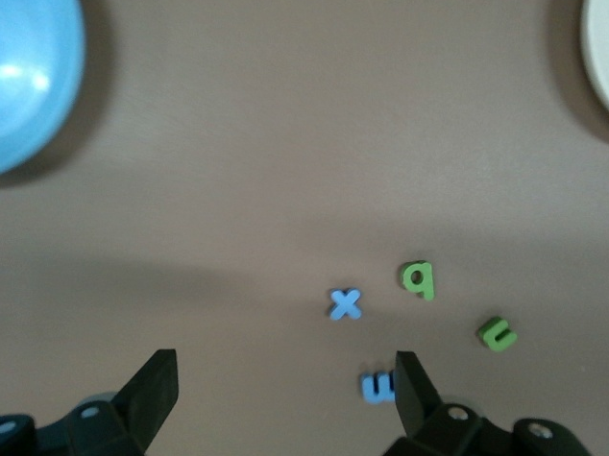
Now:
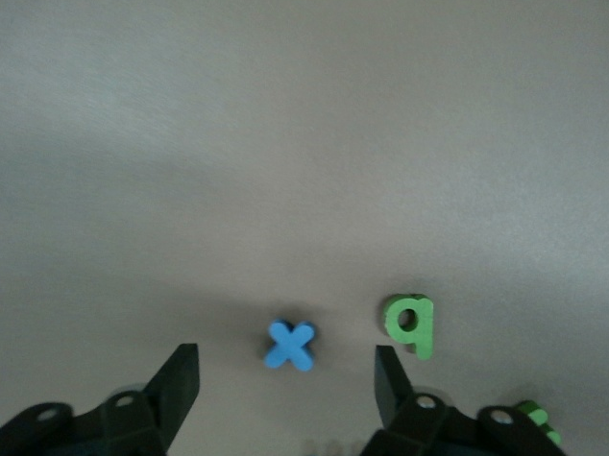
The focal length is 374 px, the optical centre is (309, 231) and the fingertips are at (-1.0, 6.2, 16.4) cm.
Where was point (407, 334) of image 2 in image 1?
[418, 286]
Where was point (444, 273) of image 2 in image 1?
[435, 244]
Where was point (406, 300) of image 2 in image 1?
[414, 265]
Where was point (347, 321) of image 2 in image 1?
[378, 282]
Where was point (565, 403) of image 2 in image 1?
[518, 314]
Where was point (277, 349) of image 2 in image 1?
[338, 307]
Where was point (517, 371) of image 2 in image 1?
[487, 299]
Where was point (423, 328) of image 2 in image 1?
[426, 281]
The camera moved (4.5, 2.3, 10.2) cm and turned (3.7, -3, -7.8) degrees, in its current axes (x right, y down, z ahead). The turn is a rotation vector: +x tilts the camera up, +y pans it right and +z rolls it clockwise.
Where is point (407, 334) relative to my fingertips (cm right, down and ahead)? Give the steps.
Match in image 1: (418, 286)
Lens distortion: small
Corrected for the turn = (418, 286) rotated by (-3.7, 3, 7.8) degrees = (431, 328)
Shift in x = 431 - 407 = 24 px
Pixels from centre = 431 - 309 = 122 px
Depth = (focal length * move right - pixels from centre * move ahead) / shift = (374 * 4.5 - 122 * 10.2) / 24 = (1683 - 1244.4) / 24 = 438.6 / 24 = 18.3 cm
Right of the camera = (x - centre x) * depth / focal length = (407 - 309) * 18.3 / 374 = 4.8 cm
Down from the camera = (y - centre y) * depth / focal length = (334 - 231) * 18.3 / 374 = 5.0 cm
From the fingertips = (right, down, depth) - fingertips = (4.8, 5.0, 18.3) - (-1.0, 6.2, 16.4) = (5.8, -1.2, 1.9) cm
Between the fingers? no
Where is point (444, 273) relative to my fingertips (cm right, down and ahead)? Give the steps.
Match in image 1: (435, 244)
Lens distortion: small, but the shift is too small to rely on once the turn is undone
Estimated depth ≈ 19.1 cm
Right of the camera = (x - centre x) * depth / focal length = (444 - 309) * 19.1 / 374 = 6.9 cm
Down from the camera = (y - centre y) * depth / focal length = (273 - 231) * 19.1 / 374 = 2.1 cm
From the fingertips = (right, down, depth) - fingertips = (6.9, 2.1, 19.1) - (-1.0, 6.2, 16.4) = (7.9, -4.1, 2.7) cm
Between the fingers? no
